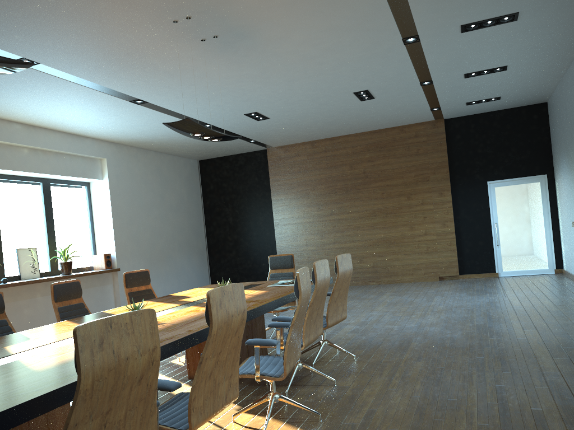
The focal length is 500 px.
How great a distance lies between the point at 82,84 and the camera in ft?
22.3

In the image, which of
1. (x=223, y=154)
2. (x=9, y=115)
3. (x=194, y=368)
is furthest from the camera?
(x=223, y=154)

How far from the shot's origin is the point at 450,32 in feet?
20.4

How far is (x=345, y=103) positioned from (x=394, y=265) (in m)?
4.38

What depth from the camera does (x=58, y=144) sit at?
9.13 m

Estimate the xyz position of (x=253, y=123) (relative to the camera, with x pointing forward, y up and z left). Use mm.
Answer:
(10042, 2318, 674)

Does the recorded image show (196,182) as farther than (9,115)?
Yes

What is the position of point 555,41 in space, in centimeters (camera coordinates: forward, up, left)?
(693, 274, -375)

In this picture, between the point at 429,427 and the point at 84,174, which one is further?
the point at 84,174

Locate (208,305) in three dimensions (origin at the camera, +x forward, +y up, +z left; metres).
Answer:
(2.58, -0.35, 0.41)

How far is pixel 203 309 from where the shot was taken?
436 cm

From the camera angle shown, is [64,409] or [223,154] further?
[223,154]

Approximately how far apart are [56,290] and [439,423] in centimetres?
391

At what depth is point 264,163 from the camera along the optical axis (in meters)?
13.1

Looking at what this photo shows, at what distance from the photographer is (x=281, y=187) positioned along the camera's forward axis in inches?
505

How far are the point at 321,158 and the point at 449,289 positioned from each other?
15.0ft

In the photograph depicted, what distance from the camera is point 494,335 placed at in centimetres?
570

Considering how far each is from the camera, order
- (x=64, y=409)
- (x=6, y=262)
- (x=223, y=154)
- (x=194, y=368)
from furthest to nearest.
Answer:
(x=223, y=154) > (x=6, y=262) > (x=194, y=368) > (x=64, y=409)

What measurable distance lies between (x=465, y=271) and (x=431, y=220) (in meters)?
1.39

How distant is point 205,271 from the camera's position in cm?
1361

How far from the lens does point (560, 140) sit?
9652 millimetres

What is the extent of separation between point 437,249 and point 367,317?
4.57 m

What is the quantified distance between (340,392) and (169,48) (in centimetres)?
433
